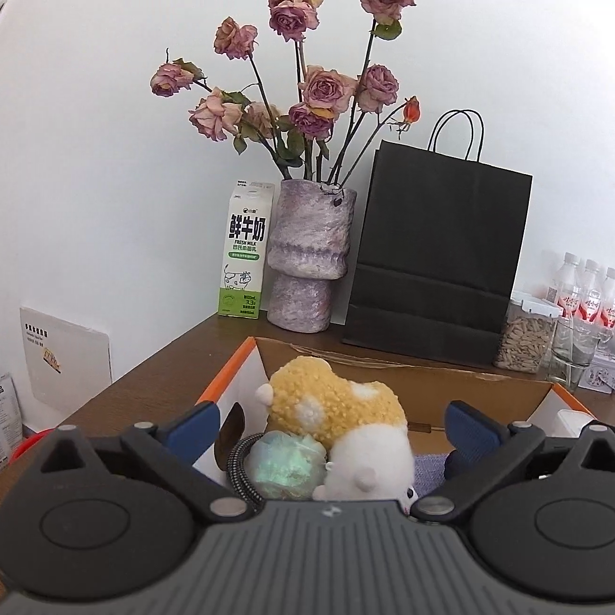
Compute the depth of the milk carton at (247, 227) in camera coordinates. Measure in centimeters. That's 55.0 cm.
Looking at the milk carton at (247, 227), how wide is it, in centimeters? Looks like 6.9 cm.
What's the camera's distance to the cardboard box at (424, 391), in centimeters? Somewhere near 33.2 cm.
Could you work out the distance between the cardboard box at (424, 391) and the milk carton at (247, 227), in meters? I get 0.383 m.
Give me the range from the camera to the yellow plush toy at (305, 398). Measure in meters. 0.226 m or so.
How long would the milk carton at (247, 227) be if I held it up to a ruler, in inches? It comes to about 9.0 in.
